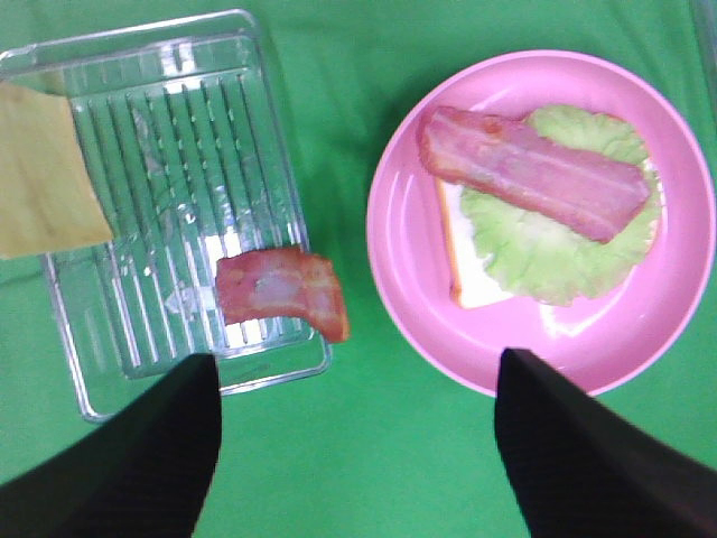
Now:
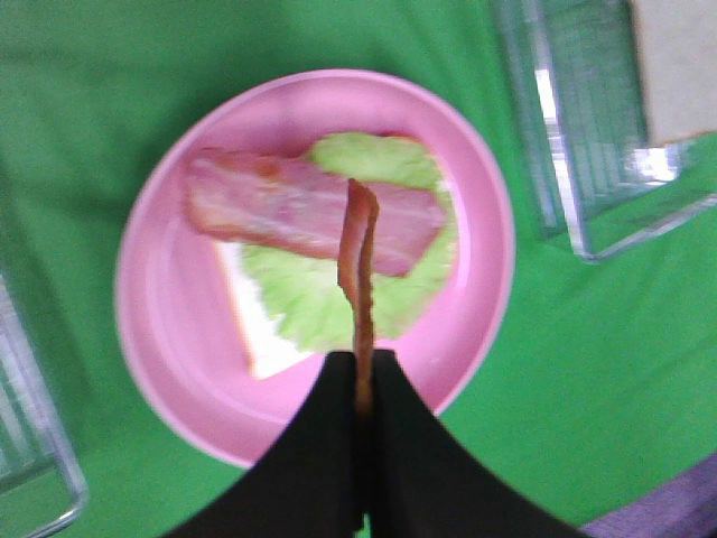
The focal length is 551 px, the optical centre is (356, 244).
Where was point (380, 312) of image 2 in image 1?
[579, 271]
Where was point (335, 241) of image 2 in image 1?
[545, 198]
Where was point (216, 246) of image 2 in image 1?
[442, 187]
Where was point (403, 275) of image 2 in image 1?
[605, 241]
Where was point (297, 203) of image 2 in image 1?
[515, 159]
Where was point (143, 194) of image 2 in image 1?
[398, 134]
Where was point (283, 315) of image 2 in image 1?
[492, 256]
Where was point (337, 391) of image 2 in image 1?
on the gripper
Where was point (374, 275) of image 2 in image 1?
[577, 236]
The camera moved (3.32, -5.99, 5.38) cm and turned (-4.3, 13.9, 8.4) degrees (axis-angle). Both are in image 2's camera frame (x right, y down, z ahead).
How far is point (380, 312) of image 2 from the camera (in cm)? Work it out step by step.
Same point in image 1: (579, 271)
Lens distortion: small
Without the rotation = (579, 271) rotated by (4.3, -13.9, -8.4) degrees = (434, 208)
Parallax in y = 208 − 312 = -104 px
Pixels from centre = 208 − 244 = -36 px
Depth = (focal length × move down − pixels from centre × move ahead) / parallax = (551 × (-5.99) − (-36) × 5.38) / (-104) = (-3300.49 − (-193.68)) / (-104) = -3106.81 / (-104) = 29.9 cm
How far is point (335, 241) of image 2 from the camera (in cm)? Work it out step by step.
Same point in image 1: (545, 198)
Lens distortion: small
Without the rotation = (545, 198) rotated by (4.3, -13.9, -8.4) degrees = (395, 143)
Parallax in y = 143 − 241 = -98 px
Pixels from centre = 143 − 244 = -101 px
Depth = (focal length × move down − pixels from centre × move ahead) / parallax = (551 × (-5.99) − (-101) × 5.38) / (-98) = (-3300.49 − (-543.38)) / (-98) = -2757.11 / (-98) = 28.1 cm
